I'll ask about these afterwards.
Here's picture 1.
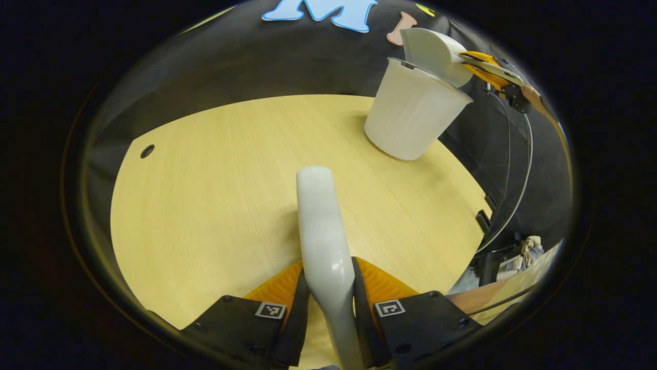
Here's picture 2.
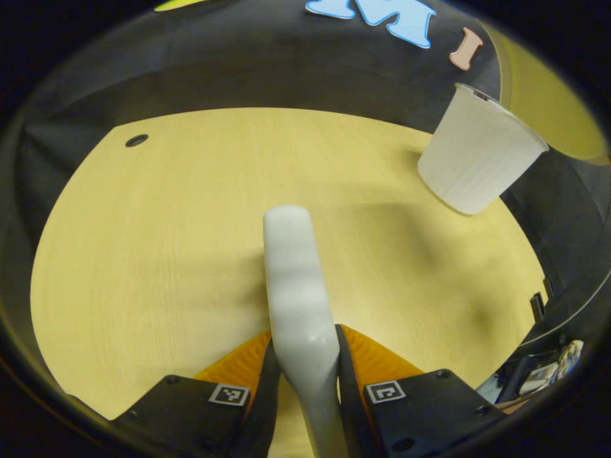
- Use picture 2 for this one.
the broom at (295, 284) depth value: 12.3 cm
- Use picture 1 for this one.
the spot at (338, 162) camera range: 31.9 cm
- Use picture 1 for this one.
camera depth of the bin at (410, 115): 26.4 cm
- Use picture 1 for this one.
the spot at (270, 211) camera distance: 23.0 cm
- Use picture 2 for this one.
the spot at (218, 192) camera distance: 26.2 cm
